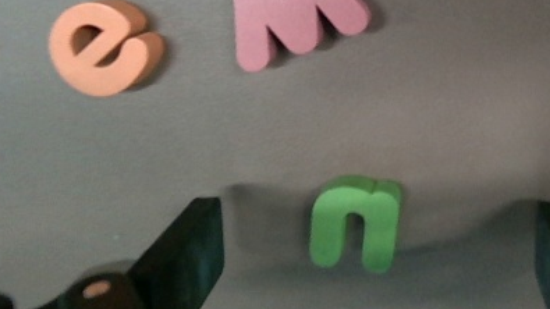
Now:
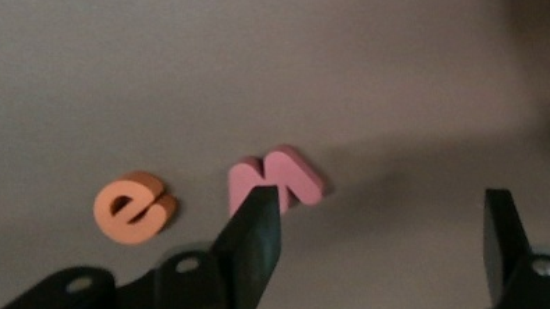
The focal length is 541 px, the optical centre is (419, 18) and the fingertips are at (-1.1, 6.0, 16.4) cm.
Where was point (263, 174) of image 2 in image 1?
out of view
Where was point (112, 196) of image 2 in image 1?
[73, 25]
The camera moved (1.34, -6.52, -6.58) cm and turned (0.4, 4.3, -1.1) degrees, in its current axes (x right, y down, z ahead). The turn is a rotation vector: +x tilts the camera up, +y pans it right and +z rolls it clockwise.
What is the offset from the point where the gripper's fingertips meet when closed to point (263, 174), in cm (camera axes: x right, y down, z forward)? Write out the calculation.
Same point in image 1: out of view, so can't triangulate
Depth by eye: about 20.4 cm
Right of the camera = (x - centre x) * depth / focal length = (263 - 419) * 20.4 / 541 = -5.9 cm
Down from the camera = (y - centre y) * depth / focal length = (174 - 18) * 20.4 / 541 = 5.9 cm
Offset = (right, down, depth) - fingertips = (-5.9, 5.9, 20.4) - (-1.1, 6.0, 16.4) = (-4.8, -0.1, 4.0) cm
Would the fingertips close on that exact spot? no
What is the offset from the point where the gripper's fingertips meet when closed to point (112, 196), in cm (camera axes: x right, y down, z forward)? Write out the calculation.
Same point in image 1: (73, 25)
Lens distortion: small
With the camera's turn undone = (73, 25) rotated by (-0.4, -4.3, 1.1) degrees = (13, 22)
Parallax in y = 22 - 196 = -174 px
Pixels from centre = 22 - 18 = 4 px
Depth = (focal length * move down - pixels from centre * move ahead) / parallax = (541 * (-6.52) - 4 * (-6.58)) / (-174) = (-3527.32 - (-26.32)) / (-174) = -3501 / (-174) = 20.1 cm
Right of the camera: about -11.6 cm
Down from the camera: about 6.7 cm
Offset = (right, down, depth) - fingertips = (-11.6, 6.7, 20.1) - (-1.1, 6.0, 16.4) = (-10.5, 0.7, 3.7) cm
Would the fingertips close on that exact spot? no
